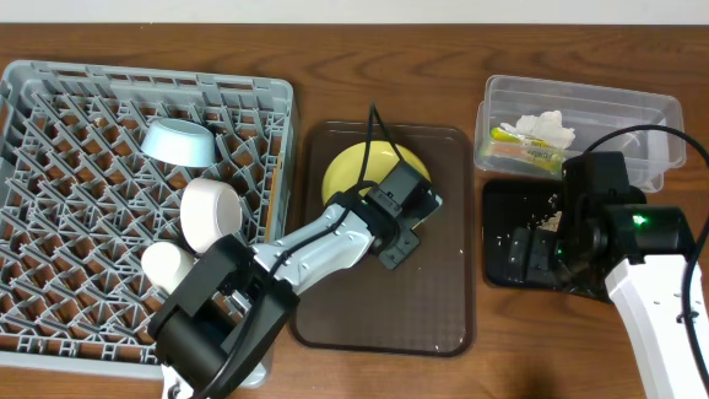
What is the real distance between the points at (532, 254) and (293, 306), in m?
0.345
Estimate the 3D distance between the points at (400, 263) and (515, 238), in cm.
18.0
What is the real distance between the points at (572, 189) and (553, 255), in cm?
9.8
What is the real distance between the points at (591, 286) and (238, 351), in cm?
43.3
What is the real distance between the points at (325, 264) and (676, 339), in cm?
30.9
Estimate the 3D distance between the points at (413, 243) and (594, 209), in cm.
31.7
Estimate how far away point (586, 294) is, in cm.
66.4
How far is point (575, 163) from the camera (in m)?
0.598
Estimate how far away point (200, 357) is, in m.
0.486
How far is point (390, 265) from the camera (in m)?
0.828
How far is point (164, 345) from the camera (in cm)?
50.2
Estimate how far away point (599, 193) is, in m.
0.564
